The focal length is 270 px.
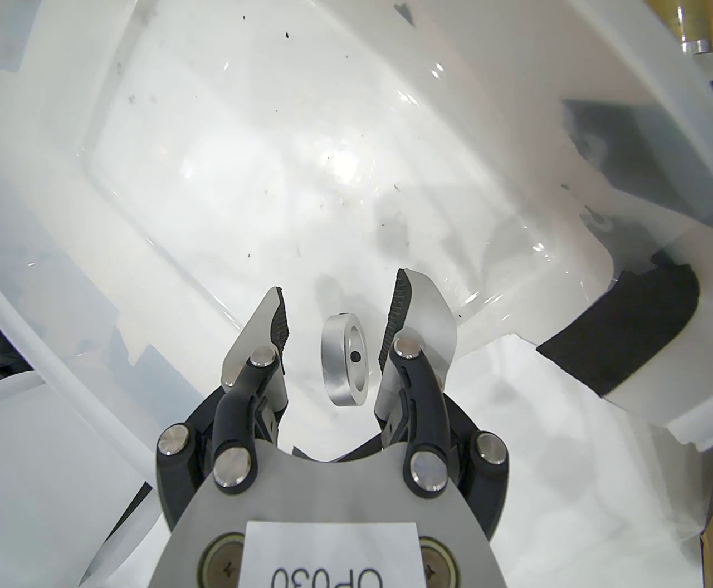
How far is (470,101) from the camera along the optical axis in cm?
11.6

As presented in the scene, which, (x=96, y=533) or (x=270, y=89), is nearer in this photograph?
(x=270, y=89)

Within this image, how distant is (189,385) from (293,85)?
24.2 cm

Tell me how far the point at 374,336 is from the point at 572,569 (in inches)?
10.37

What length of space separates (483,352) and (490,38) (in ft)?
0.514

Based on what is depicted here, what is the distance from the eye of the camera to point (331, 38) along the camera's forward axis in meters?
0.124

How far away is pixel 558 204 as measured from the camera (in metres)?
0.120

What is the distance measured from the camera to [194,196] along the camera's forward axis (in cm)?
17.6

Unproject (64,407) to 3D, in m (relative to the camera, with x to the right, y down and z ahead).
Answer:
(-0.270, 0.117, 0.270)

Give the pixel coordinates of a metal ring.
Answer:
(346, 368)

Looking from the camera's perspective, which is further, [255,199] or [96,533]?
[96,533]

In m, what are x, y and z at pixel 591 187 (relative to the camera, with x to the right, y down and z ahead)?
(0.121, -0.048, 0.114)

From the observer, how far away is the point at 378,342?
173 mm

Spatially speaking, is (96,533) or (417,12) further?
(96,533)

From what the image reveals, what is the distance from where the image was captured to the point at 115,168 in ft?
0.609

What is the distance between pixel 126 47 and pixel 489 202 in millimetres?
228

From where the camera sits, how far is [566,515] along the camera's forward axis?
17.5cm

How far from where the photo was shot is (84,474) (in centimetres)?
24.7
